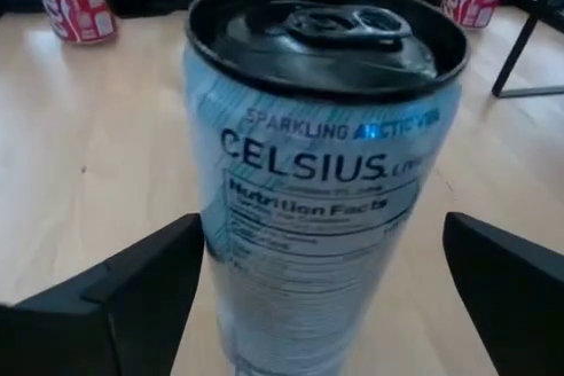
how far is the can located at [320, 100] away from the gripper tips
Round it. Distance from the claw tips to the can located at [320, 100] is estimated at 6 centimeters.
